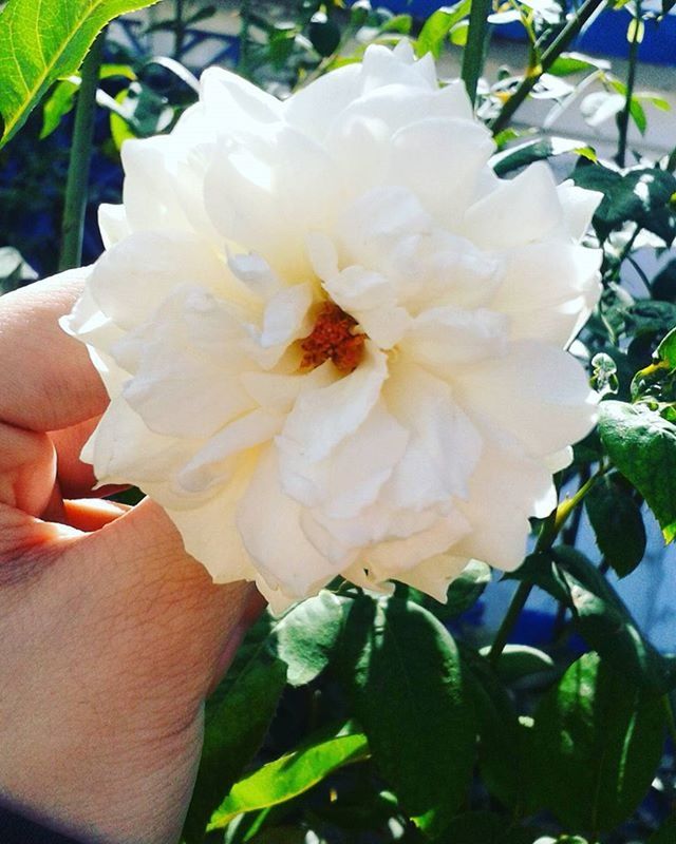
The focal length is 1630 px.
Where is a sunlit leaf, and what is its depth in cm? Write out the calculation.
Position in the image: (595, 746)
Edges: (584, 828), (605, 664)
Apparent size = sqrt((605 - 584)**2 + (828 - 664)**2) = 165 px
Physical size ~ 3.4 cm
Depth = focal length * physical size / apparent size = 1630 * 3.4 / 165 = 33.6 cm
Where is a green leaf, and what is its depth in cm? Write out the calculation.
Position in the image: (415, 710)
Edges: (392, 598), (440, 828)
Apparent size = sqrt((440 - 392)**2 + (828 - 598)**2) = 235 px
Physical size ~ 4.4 cm
Depth = focal length * physical size / apparent size = 1630 * 4.4 / 235 = 30.5 cm
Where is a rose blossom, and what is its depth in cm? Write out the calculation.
Position in the image: (338, 331)
Edges: (232, 74), (414, 584)
Apparent size = sqrt((414 - 232)**2 + (584 - 74)**2) = 542 px
Physical size ~ 7.5 cm
Depth = focal length * physical size / apparent size = 1630 * 7.5 / 542 = 22.6 cm
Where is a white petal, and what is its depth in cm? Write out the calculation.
Position in the image: (279, 534)
Edges: (254, 473), (304, 596)
Apparent size = sqrt((304 - 254)**2 + (596 - 473)**2) = 133 px
Physical size ~ 1.9 cm
Depth = focal length * physical size / apparent size = 1630 * 1.9 / 133 = 23.3 cm
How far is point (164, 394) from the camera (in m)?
0.222
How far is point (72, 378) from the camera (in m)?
0.269
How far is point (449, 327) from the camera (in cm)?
22.0
